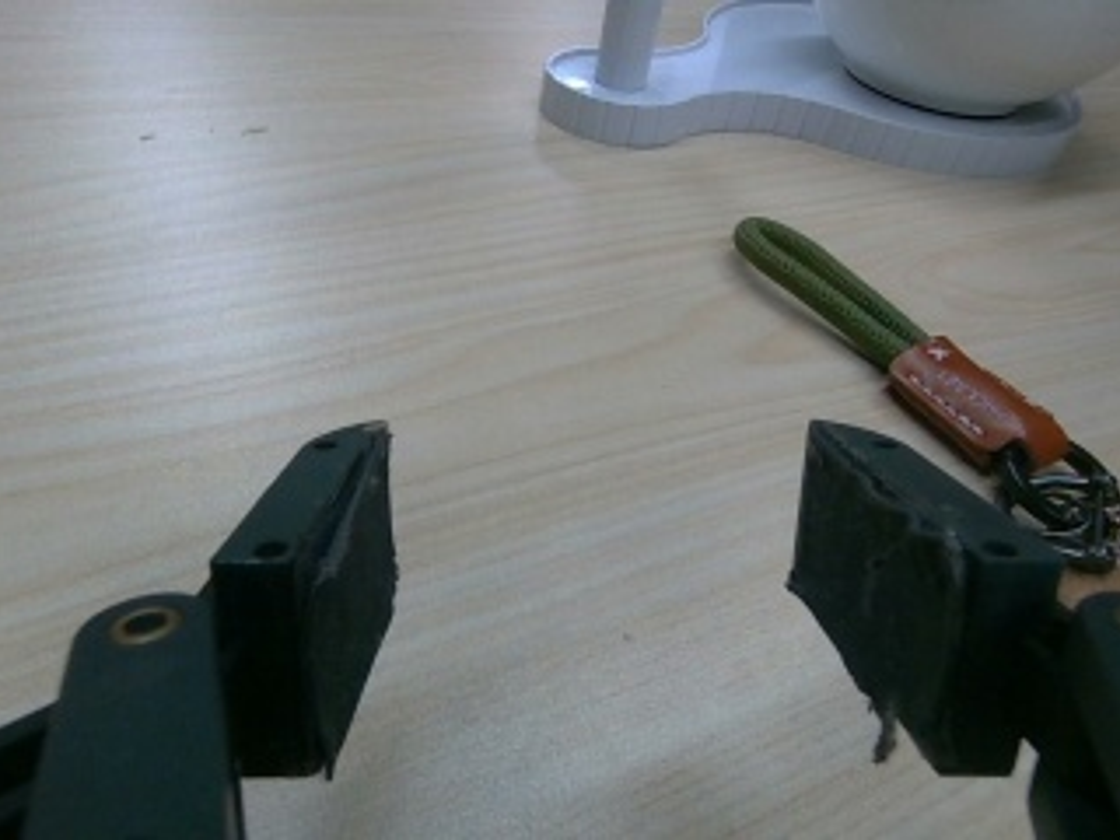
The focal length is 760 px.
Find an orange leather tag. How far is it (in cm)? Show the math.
Position in the image: (981, 411)
Endpoints: (911, 351), (1042, 463)
Span in pixels = sqrt((1042 - 911)^2 + (463 - 351)^2) = 172 px
Actual span ≈ 3.8 cm
Distance from the camera = focal length * actual span / span in pixels = 760 * 3.8 / 172 = 16.8 cm
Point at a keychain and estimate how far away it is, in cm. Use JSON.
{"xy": [1058, 491], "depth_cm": 16.4}
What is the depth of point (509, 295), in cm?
20.3
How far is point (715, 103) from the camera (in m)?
0.290
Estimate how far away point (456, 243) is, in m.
0.218
